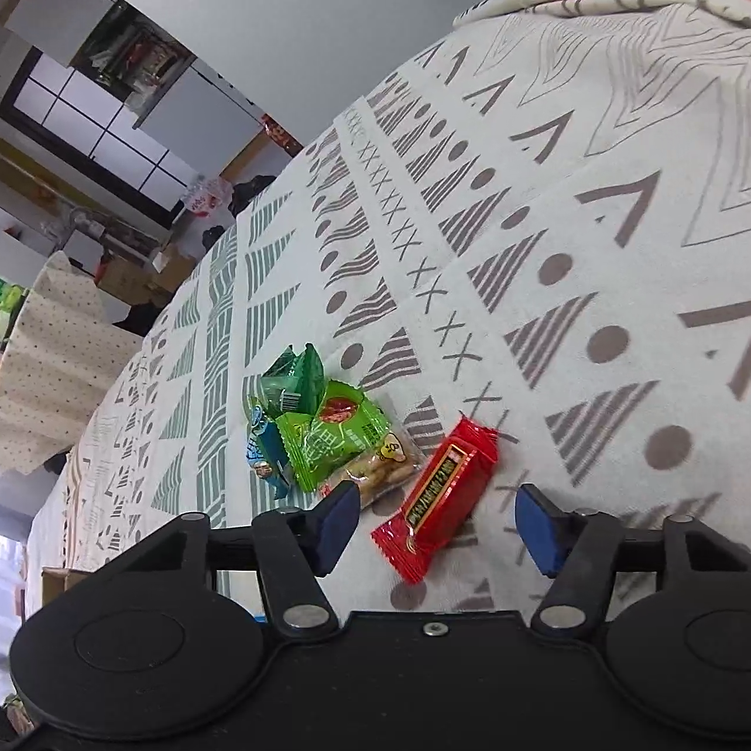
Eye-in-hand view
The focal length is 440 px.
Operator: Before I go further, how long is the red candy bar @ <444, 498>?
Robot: About 68 millimeters.
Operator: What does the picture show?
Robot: A black gripper is held over a patterned cloth with several small wrapped snacks on it, in a cluttered room.
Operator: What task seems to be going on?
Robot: The gripper seems to be about to pick up a small snack in a red wrapper.
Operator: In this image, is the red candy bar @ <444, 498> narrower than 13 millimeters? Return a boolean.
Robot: False
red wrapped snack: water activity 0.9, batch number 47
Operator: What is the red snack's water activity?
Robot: 0.9
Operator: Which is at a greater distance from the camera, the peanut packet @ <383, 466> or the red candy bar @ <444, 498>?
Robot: the peanut packet
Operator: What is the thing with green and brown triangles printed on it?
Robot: A patterned cloth cover
